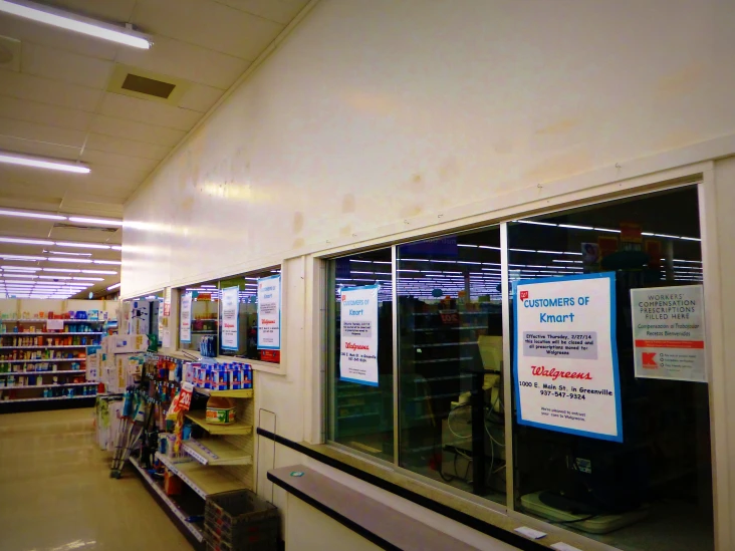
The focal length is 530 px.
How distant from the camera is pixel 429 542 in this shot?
235 cm

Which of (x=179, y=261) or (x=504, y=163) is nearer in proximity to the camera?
(x=504, y=163)

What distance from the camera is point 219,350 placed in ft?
18.0

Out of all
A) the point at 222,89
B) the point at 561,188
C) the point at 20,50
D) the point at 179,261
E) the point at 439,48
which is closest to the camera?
the point at 561,188

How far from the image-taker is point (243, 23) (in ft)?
13.7

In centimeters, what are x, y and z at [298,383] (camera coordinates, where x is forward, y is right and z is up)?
(382, -50, -78)

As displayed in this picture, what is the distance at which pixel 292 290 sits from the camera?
3989 millimetres

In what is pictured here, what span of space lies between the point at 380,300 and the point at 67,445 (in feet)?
24.3

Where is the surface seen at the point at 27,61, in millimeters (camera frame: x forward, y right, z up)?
(4600, -2949, 1856)

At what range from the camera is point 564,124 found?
2.07 metres

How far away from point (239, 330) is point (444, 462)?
276 centimetres

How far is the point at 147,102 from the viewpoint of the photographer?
18.3 feet

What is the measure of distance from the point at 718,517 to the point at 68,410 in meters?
13.4

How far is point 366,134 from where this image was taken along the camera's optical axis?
3250mm

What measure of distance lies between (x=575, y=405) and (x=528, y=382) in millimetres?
228

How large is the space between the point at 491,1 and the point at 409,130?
76 centimetres

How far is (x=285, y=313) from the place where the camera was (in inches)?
160

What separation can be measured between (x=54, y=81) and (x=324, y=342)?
12.2 feet

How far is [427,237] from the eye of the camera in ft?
9.18

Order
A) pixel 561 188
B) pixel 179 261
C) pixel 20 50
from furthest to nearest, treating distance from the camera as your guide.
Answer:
1. pixel 179 261
2. pixel 20 50
3. pixel 561 188

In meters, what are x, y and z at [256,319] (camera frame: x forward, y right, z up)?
(4.74, -0.99, -0.40)

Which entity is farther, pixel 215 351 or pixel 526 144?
pixel 215 351

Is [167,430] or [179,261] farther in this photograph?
[179,261]
